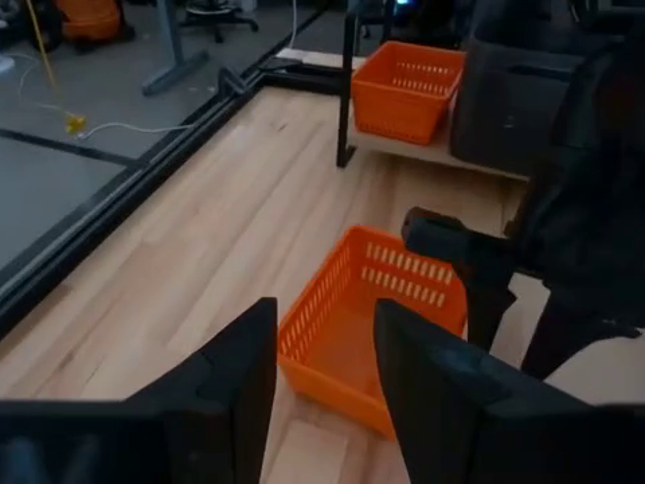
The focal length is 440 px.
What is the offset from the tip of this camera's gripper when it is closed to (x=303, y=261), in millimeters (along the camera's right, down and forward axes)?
(-23, -1, 321)

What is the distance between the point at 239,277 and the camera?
0.41 metres

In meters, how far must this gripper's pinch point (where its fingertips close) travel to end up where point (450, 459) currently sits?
0.05

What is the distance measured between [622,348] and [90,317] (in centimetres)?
45.1

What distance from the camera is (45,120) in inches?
100.72

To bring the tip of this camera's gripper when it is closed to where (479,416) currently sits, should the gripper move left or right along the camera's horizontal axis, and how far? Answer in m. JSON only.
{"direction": "right", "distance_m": 0.019}

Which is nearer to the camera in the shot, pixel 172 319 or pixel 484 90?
pixel 172 319

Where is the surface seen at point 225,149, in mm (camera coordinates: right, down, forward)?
(-134, -126, 589)

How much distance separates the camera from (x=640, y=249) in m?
0.21

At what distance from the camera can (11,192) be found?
2.01 metres

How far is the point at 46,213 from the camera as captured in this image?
1911 millimetres

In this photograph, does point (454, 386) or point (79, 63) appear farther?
point (79, 63)

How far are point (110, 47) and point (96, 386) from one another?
3.96 m

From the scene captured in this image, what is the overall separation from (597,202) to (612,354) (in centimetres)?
19.5

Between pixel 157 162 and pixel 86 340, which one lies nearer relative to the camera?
pixel 86 340

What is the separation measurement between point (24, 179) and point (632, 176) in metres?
2.52

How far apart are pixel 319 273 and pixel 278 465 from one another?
0.464 feet

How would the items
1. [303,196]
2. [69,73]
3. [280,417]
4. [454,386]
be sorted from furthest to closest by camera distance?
1. [69,73]
2. [303,196]
3. [280,417]
4. [454,386]

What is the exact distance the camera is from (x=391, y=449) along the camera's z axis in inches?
11.74

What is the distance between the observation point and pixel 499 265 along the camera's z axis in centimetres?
26.2

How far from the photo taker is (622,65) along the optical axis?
0.21 meters

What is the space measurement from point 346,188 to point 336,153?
0.265 feet

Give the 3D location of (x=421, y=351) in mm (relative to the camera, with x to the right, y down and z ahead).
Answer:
(18, 20, 79)

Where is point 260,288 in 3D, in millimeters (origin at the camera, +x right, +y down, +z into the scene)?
(-59, 43, 402)

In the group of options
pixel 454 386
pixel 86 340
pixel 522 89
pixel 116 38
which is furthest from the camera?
pixel 116 38

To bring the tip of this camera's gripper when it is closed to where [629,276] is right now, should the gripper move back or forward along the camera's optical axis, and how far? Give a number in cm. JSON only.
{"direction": "forward", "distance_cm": 10.5}

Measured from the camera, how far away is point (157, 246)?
17.29 inches
